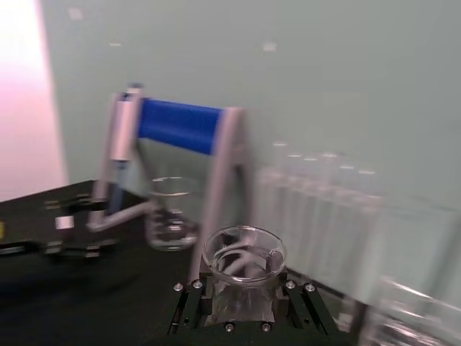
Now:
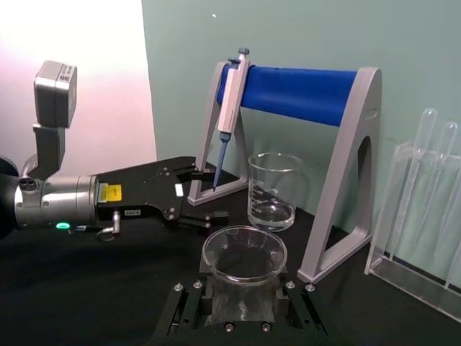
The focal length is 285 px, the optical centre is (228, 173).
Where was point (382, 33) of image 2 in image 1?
[251, 76]
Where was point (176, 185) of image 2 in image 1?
[61, 218]
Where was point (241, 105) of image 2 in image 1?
[137, 134]
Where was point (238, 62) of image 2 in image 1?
[131, 95]
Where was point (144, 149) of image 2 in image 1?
[51, 173]
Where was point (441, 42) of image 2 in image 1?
[291, 88]
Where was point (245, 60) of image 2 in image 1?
[138, 93]
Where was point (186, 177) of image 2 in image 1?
[73, 209]
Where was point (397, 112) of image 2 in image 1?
[268, 141]
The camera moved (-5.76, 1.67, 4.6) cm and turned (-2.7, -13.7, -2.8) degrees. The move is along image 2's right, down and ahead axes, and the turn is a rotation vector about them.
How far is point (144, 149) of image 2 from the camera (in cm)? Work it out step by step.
Match in image 1: (51, 173)
Lens distortion: small
Corrected for the turn = (51, 173) rotated by (2.7, 13.7, 2.8) degrees = (135, 154)
Disparity in x = 135 - 144 = -9 px, too small to triangulate
Depth by eye ~ 108.9 cm
